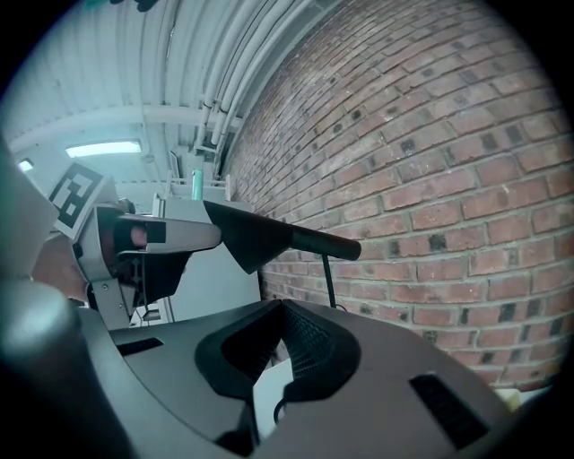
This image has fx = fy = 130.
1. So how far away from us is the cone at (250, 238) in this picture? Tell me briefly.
The cone at (250, 238) appears at a camera distance of 7.4 in.
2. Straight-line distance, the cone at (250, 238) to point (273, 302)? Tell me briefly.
From the cone at (250, 238) to point (273, 302) it is 4.2 in.
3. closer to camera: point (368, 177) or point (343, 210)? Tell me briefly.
Of the two, point (368, 177) and point (343, 210), the one nearest the camera is point (368, 177).
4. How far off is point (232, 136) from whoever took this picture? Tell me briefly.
The range from the camera to point (232, 136) is 57.5 in.
